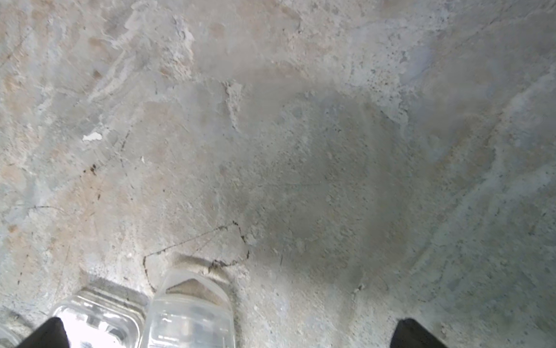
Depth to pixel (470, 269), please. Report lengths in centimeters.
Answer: 16.8
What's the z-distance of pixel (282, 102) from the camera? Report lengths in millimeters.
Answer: 168
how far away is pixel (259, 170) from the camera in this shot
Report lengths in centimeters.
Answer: 16.7
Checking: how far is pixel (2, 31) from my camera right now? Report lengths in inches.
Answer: 6.5
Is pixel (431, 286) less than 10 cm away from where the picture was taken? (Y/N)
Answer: N
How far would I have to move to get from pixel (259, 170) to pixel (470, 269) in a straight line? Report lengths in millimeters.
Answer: 104
